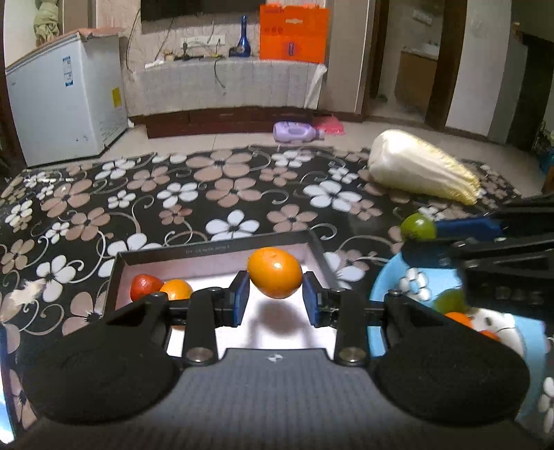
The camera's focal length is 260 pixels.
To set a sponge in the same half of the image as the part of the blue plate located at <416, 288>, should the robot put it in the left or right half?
Right

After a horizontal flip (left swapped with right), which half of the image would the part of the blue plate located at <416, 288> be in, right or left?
Left

